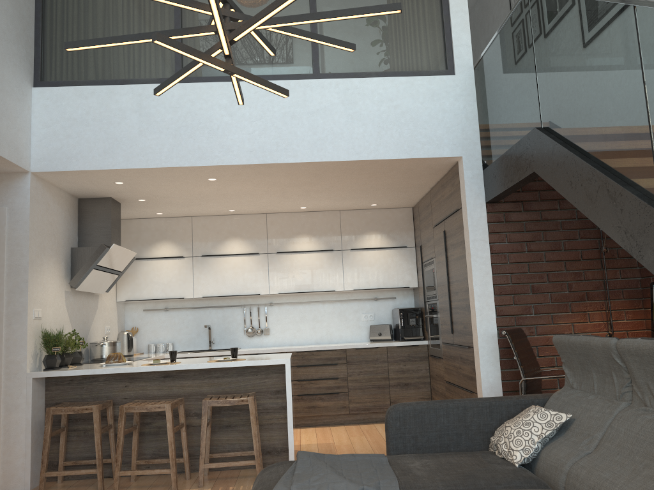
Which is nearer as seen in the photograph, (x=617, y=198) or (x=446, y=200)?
(x=617, y=198)

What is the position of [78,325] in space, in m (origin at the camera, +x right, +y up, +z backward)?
(-2.32, -0.75, -5.29)

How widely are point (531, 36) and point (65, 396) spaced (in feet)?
14.1

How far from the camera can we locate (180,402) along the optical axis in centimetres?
421

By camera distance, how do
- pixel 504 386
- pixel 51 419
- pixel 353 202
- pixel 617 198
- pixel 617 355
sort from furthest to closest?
pixel 353 202, pixel 504 386, pixel 51 419, pixel 617 198, pixel 617 355

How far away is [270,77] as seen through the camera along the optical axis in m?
4.67

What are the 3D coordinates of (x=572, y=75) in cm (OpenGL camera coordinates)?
(137, 95, -317)

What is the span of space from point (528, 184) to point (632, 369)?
8.06 ft

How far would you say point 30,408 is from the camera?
4.22 m

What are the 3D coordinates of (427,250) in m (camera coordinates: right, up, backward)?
(1.07, -0.06, -6.03)

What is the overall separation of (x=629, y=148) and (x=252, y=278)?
179 inches

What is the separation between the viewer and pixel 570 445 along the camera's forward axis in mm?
2589

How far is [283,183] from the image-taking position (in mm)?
5231

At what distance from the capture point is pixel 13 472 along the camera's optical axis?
415 cm

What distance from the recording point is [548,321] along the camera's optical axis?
4.48 meters

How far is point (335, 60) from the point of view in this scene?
187 inches

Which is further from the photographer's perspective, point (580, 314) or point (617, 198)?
point (580, 314)

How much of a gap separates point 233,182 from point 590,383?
11.1ft

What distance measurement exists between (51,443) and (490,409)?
11.1ft

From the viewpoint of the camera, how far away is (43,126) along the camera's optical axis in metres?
4.51

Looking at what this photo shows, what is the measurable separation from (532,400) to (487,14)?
20.5 feet

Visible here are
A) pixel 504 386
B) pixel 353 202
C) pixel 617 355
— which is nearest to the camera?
pixel 617 355

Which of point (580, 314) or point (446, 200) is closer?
point (580, 314)
